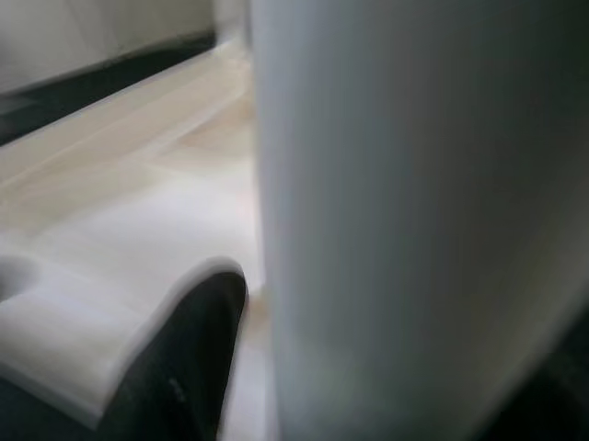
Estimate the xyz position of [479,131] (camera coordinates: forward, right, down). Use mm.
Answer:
(47, 24, -11)

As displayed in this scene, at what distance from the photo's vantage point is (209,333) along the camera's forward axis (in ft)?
0.240

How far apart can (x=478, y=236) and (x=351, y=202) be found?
0.066 ft

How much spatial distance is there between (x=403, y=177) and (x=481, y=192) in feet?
0.035

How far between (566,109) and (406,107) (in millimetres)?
19

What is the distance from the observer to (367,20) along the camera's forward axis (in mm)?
53

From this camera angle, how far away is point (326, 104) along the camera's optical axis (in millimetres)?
70

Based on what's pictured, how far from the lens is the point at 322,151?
76 millimetres

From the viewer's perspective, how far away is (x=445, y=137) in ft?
0.158

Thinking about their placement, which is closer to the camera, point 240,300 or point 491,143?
point 491,143

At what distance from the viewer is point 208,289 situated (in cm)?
8.4

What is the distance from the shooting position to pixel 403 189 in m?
0.053

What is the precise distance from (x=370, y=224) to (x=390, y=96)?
0.064ft

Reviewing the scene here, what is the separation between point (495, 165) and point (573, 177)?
1.1 centimetres

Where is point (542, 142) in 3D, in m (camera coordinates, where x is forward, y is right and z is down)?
(0.047, 0.031, -0.009)

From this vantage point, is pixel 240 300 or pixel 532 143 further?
pixel 240 300

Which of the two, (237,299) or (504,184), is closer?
(504,184)

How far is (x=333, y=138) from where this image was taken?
7.0 centimetres

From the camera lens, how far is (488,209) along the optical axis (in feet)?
0.171

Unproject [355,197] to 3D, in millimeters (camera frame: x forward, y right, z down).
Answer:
(61, 10, -3)
